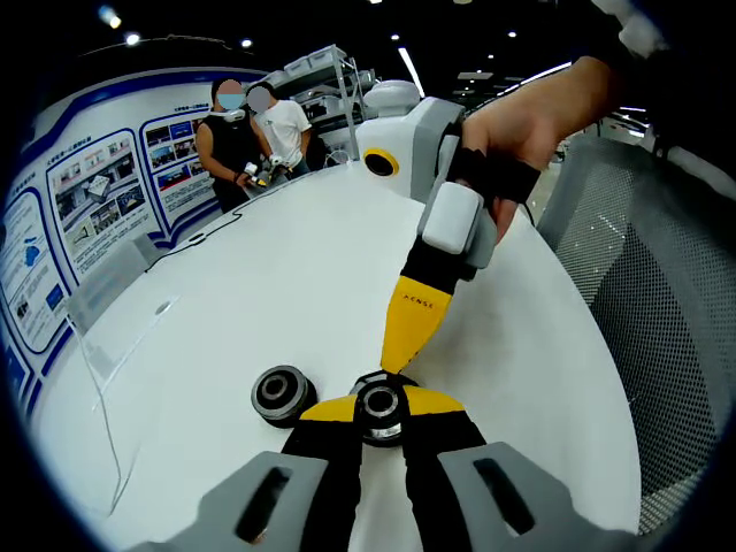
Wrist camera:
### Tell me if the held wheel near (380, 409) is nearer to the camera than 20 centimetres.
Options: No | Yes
Yes

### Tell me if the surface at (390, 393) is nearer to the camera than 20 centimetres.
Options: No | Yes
Yes

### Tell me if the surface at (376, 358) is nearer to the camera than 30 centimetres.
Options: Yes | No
Yes

